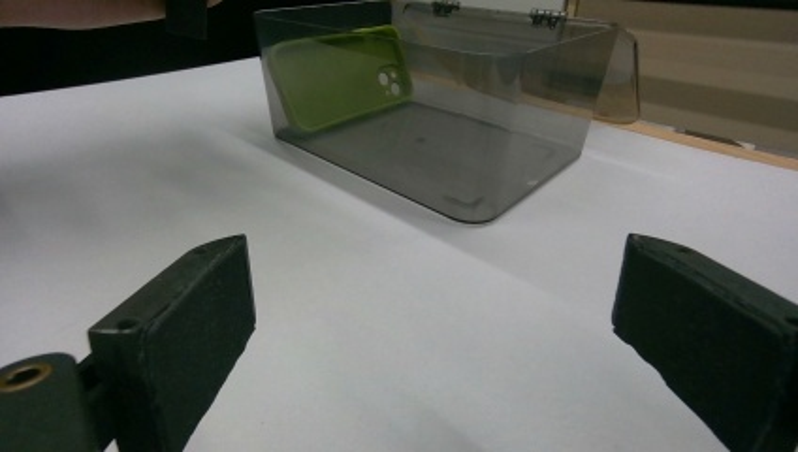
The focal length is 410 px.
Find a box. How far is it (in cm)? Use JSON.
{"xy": [435, 93], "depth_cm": 21.7}
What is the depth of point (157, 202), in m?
0.27
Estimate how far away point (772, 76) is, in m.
1.07
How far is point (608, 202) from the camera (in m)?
0.28
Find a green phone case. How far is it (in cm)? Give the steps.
Location: (339, 72)
Opposite edges: (329, 35), (352, 117)
Span in pixels = sqrt((352 - 329)^2 + (117 - 35)^2) = 85 px
True span ≈ 5.2 cm
Distance = focal length * true span / span in pixels = 410 * 5.2 / 85 = 25.1 cm
